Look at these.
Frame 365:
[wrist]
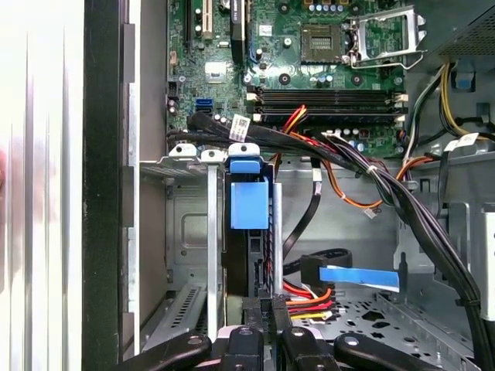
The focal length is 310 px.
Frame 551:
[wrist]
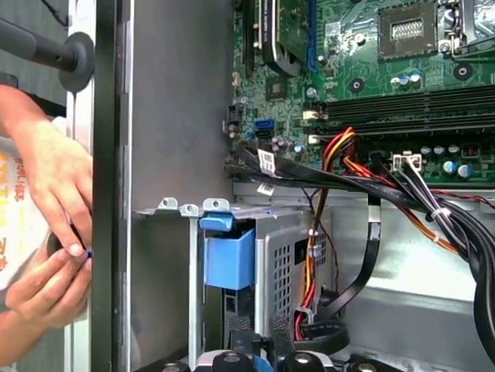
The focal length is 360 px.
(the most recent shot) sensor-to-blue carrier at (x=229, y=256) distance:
19.3 centimeters
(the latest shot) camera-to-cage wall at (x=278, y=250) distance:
22.0 centimeters
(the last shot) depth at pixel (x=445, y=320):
28.3 centimeters
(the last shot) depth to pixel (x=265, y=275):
20.3 centimeters
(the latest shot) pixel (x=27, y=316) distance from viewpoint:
42.4 centimeters
